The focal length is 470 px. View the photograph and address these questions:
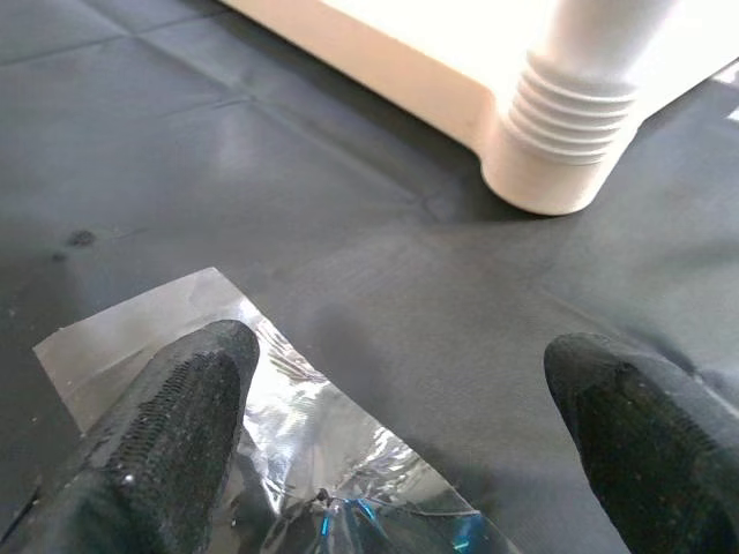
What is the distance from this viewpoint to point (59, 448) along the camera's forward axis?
4.92 inches

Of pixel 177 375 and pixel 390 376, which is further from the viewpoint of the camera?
pixel 390 376

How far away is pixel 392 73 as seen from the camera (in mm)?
258

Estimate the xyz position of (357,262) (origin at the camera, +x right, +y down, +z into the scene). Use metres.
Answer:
(-0.006, -0.006, 0.188)

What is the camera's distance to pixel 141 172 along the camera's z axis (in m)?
0.212

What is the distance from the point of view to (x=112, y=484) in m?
0.056

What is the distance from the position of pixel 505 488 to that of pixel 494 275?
3.43 inches

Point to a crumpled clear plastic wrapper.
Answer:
(312, 461)

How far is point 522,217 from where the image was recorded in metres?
0.218

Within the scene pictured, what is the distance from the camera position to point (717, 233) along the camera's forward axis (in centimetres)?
22.3

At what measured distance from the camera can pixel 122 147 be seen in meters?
0.224

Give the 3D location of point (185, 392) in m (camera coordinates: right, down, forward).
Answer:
(-0.028, 0.018, 0.071)

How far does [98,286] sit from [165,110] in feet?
0.412

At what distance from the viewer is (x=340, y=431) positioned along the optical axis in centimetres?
13.2

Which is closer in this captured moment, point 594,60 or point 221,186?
point 594,60

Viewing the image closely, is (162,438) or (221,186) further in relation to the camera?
(221,186)

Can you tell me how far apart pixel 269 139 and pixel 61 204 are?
0.098 metres

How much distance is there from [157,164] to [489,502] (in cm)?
19.5
